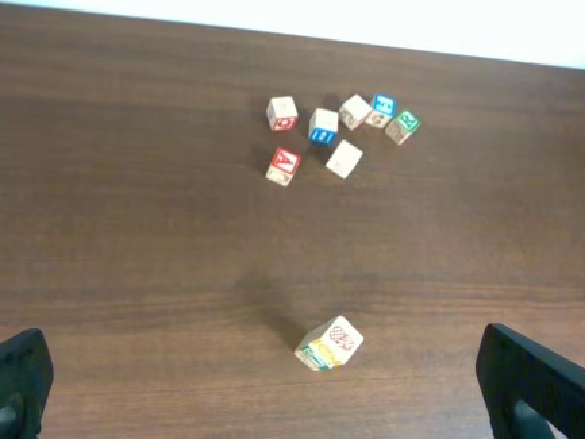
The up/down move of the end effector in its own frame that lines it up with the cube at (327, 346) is 0.216 m down.
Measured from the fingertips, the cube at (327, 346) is 0.312 m away.
